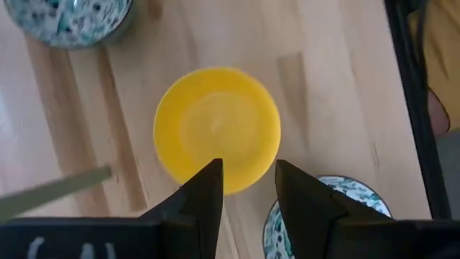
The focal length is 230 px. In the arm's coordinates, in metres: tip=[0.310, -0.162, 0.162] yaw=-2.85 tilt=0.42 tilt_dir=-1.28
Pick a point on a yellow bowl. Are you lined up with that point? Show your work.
Yellow bowl: pixel (216, 122)
Where the gripper would land: (242, 158)
Error right in the picture ≈ -0.028 m
Error up in the picture ≈ 0.040 m
Picture right, in the arm's axes = (cos(yaw), sin(yaw)) = (cos(-2.85), sin(-2.85)) = (-0.958, -0.287)
Picture up, in the arm's axes = (-sin(yaw), cos(yaw)) = (0.287, -0.958)
Move = error right · picture right + error up · picture up = -0.028 · (-0.958, -0.287) + 0.040 · (0.287, -0.958) = (0.038, -0.030) m
Goal = tip + move = (0.310, -0.162) + (0.038, -0.030) = (0.348, -0.192) m
Length of the move = √(0.038² + (-0.030)²) = 0.048 m
Lined up (within 0.02 m)? 0.048 ≥ 0.02, so no
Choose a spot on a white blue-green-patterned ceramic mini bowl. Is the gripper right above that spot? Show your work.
White blue-green-patterned ceramic mini bowl: pixel (69, 24)
Where the gripper would land: (242, 158)
Error right in the picture ≈ -0.183 m
Error up in the picture ≈ 0.144 m
Picture right, in the arm's axes = (cos(yaw), sin(yaw)) = (cos(-2.85), sin(-2.85)) = (-0.958, -0.287)
Picture up, in the arm's axes = (-sin(yaw), cos(yaw)) = (0.287, -0.958)
Move = error right · picture right + error up · picture up = -0.183 · (-0.958, -0.287) + 0.144 · (0.287, -0.958) = (0.217, -0.085) m
Goal = tip + move = (0.310, -0.162) + (0.217, -0.085) = (0.527, -0.247) m
Length of the move = √(0.217² + (-0.085)²) = 0.233 m
Lined up (within 0.02 m)? 0.233 ≥ 0.02, so no
